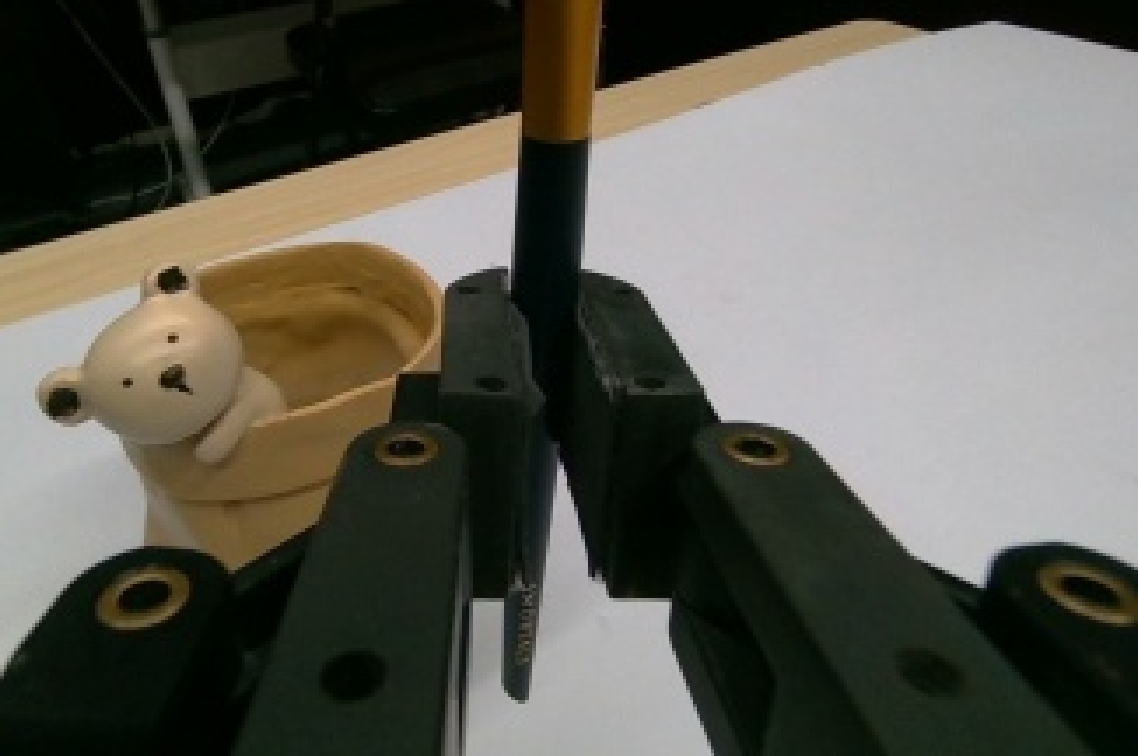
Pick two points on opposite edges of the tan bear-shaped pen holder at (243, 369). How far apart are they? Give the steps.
Actual size ≈ 8.0 cm
Opposite edges: (143, 484), (378, 249)
Apparent size = √((378 - 143)² + (484 - 249)²) = 332 px
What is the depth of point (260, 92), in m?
1.96
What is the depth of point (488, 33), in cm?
123.8
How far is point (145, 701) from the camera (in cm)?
4.9
